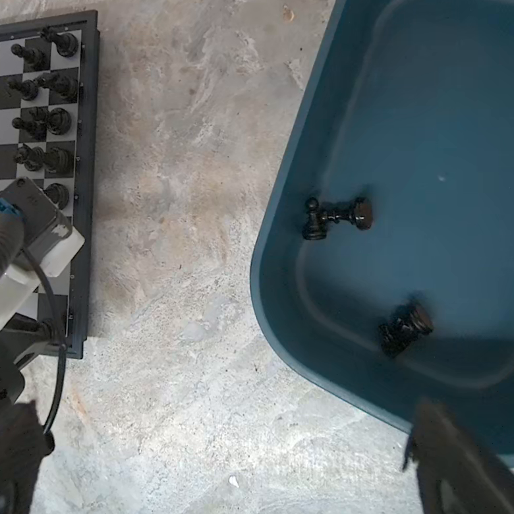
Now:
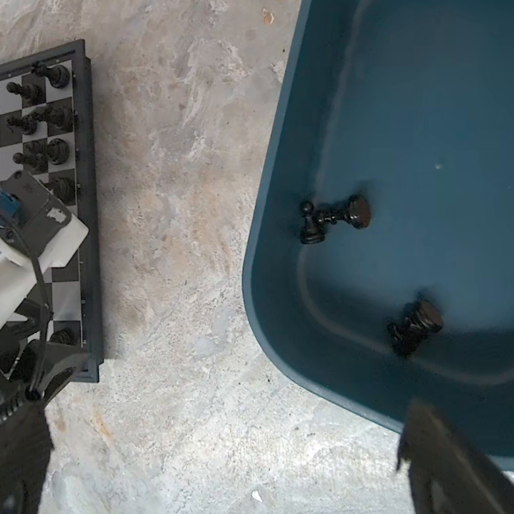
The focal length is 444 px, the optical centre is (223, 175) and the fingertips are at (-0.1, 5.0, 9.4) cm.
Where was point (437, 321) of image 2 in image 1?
[428, 325]
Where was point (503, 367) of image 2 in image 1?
[485, 372]
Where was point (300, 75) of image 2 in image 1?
[325, 78]
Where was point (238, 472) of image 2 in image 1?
[217, 457]
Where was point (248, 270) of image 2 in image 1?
[257, 263]
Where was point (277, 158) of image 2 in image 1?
[295, 156]
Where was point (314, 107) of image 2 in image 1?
[329, 109]
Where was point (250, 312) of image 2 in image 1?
[257, 304]
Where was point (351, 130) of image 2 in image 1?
[361, 134]
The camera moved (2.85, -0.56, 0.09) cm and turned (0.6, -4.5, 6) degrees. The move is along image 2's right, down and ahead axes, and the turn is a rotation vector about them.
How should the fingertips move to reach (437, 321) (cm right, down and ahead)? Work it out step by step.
Same point in image 1: (428, 325)
Lens distortion: small
Corrected for the turn = (428, 325) rotated by (-0.6, 4.5, -6) degrees = (489, 311)
Parallax in x = 489 - 437 = 52 px
Pixels from centre = 489 - 223 = 266 px
Depth = (focal length · move right - pixels from centre · move ahead) / parallax = (444 · 2.85 - 266 · 0.09) / 52 = (1265.4 - 23.94) / 52 = 1241.46 / 52 = 23.9 cm
Right of the camera ≈ 11.6 cm
Down from the camera ≈ 7.4 cm
From the fingertips = (right, down, depth) - fingertips = (11.6, 7.4, 23.9) - (-0.1, 5.0, 9.4) = (11.7, 2.4, 14.5) cm
Between the fingers? no
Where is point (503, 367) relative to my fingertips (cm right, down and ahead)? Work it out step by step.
Same point in image 1: (485, 372)
Lens distortion: small
Corrected for the turn = (485, 372) rotated by (-0.6, 4.5, -6) degrees = (557, 356)
Parallax in x = 557 - 503 = 54 px
Pixels from centre = 557 - 223 = 334 px
Depth = (focal length · move right - pixels from centre · move ahead) / parallax = (444 · 2.85 - 334 · 0.09) / 54 = (1265.4 - 30.06) / 54 = 1235.34 / 54 = 22.9 cm
Right of the camera ≈ 14.5 cm
Down from the camera ≈ 9.3 cm
From the fingertips = (right, down, depth) - fingertips = (14.5, 9.3, 22.9) - (-0.1, 5.0, 9.4) = (14.6, 4.3, 13.5) cm
Between the fingers? no
